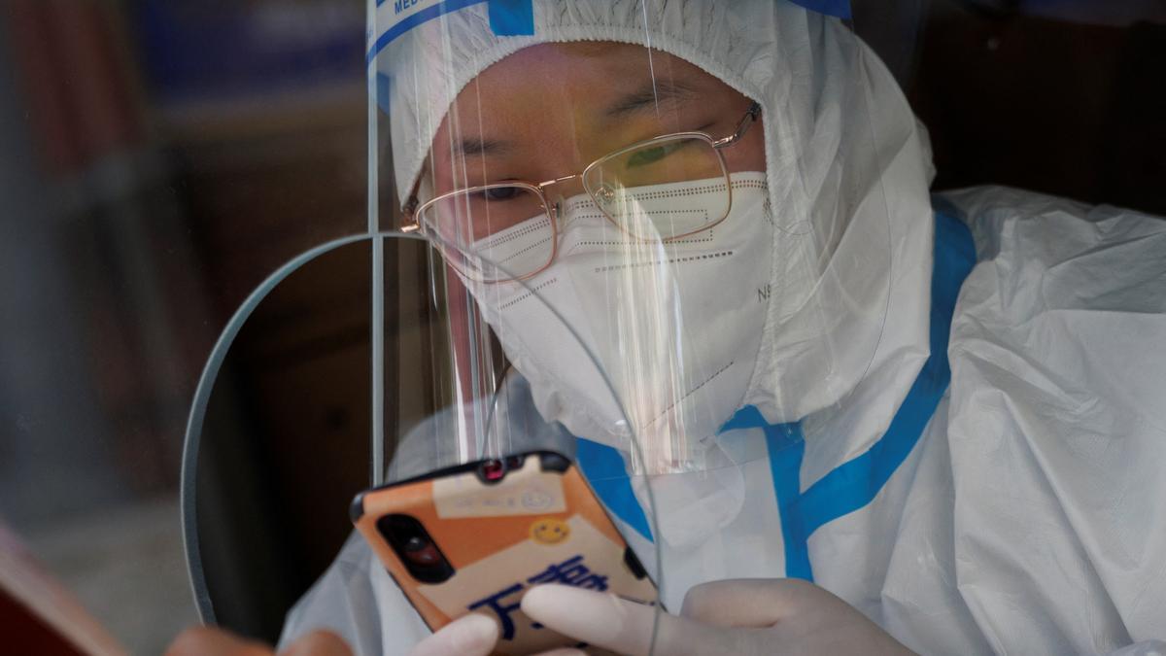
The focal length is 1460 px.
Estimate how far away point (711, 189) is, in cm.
56.7
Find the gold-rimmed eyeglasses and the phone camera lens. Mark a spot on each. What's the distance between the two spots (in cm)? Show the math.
Gold-rimmed eyeglasses: pixel (613, 184), depth: about 53.9 cm
Phone camera lens: pixel (415, 547), depth: about 43.4 cm
Difference across the image: about 13.3 cm
Depth difference = 53.9 - 43.4 = 10.5 cm
Total distance = sqrt(difference across the image^2 + depth difference^2) = sqrt(13.3^2 + 10.5^2) = 16.9 cm
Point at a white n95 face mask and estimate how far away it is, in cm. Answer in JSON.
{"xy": [641, 323], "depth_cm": 51.6}
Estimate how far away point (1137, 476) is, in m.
0.586
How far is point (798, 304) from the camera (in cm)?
58.6
